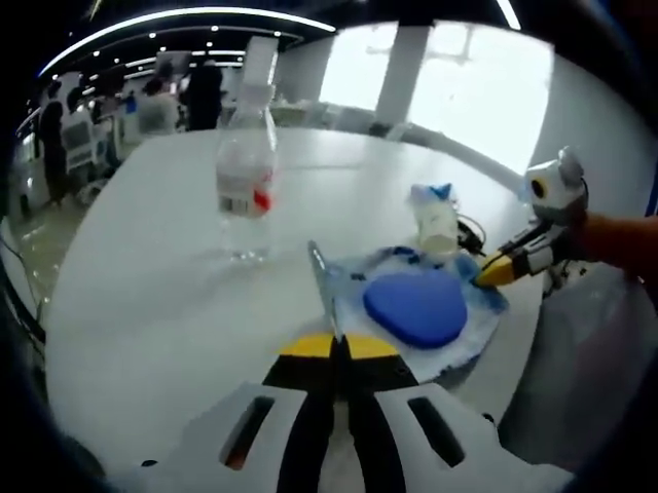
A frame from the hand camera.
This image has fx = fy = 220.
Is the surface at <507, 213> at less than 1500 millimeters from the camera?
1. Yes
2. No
1.
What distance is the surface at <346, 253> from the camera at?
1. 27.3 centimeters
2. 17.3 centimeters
1.
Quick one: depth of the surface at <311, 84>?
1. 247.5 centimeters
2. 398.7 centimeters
2.
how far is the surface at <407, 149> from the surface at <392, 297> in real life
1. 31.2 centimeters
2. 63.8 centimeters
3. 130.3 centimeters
3.
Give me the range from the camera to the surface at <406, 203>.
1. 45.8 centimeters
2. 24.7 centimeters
1.
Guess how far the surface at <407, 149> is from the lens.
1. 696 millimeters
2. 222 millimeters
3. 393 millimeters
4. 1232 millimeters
4.
